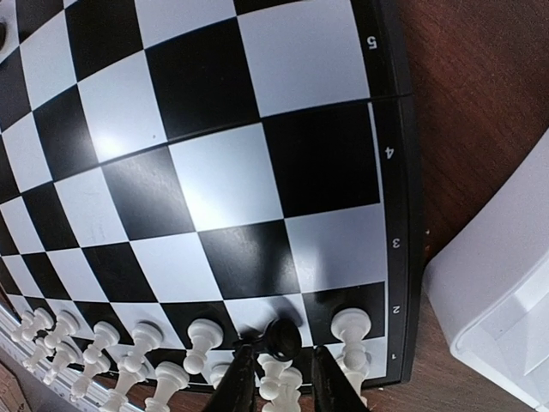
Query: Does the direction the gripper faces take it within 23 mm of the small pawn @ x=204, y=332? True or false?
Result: False.
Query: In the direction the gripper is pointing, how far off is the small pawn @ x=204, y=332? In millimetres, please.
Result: 18 mm.
